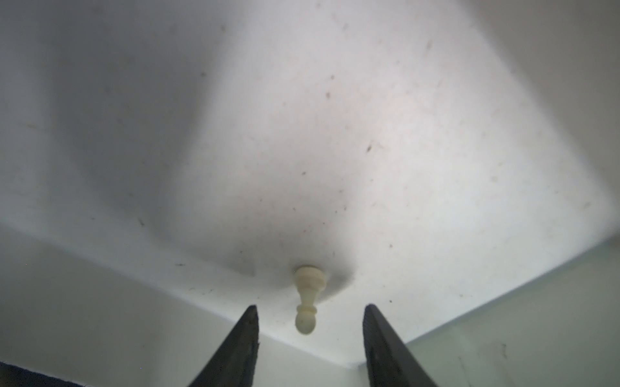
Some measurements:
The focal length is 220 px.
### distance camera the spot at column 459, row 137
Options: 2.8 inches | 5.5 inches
2.8 inches

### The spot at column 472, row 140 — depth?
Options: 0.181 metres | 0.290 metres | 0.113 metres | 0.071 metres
0.071 metres

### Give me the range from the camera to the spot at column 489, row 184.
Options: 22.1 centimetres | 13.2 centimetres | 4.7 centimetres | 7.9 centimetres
7.9 centimetres

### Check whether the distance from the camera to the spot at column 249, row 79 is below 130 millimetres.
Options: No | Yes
Yes

